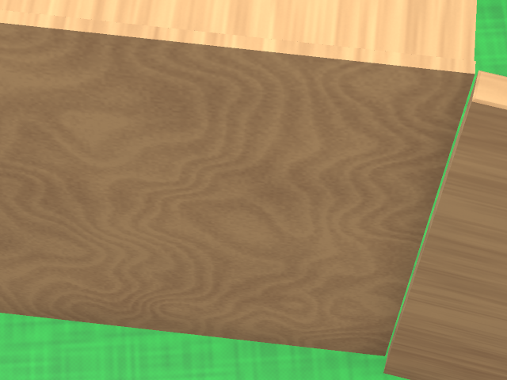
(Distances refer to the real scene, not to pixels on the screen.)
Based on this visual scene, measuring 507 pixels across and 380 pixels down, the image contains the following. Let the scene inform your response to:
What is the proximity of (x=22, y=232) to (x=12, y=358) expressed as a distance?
11.8cm

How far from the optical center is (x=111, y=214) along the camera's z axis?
0.670m

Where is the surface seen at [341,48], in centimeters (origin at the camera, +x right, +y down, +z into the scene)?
(3.3, -5.3, 52.9)

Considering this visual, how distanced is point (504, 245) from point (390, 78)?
0.393ft

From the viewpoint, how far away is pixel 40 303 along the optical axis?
2.568 feet

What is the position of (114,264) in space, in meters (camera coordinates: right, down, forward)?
(-0.071, 0.038, 0.722)

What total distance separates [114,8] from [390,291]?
0.248m

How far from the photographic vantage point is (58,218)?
26.81 inches

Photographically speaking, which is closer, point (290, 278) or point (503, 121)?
point (503, 121)

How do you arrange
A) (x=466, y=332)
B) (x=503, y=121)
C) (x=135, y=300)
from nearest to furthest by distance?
1. (x=503, y=121)
2. (x=466, y=332)
3. (x=135, y=300)

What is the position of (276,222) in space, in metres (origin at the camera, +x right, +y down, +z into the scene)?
(0.011, 0.015, 0.658)

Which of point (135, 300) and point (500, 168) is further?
point (135, 300)

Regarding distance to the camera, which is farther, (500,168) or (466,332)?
(466,332)

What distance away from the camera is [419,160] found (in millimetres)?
590

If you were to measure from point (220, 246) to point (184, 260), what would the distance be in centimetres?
2.8

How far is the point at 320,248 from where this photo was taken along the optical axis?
2.226ft

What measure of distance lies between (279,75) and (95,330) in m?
0.301

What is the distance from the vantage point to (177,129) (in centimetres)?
58.9

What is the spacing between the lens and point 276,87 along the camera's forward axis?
55.0 centimetres

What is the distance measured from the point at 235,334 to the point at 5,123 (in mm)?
240

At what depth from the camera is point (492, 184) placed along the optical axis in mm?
573

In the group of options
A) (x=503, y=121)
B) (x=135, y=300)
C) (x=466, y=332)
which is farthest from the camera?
(x=135, y=300)

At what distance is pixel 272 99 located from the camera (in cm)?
55.9
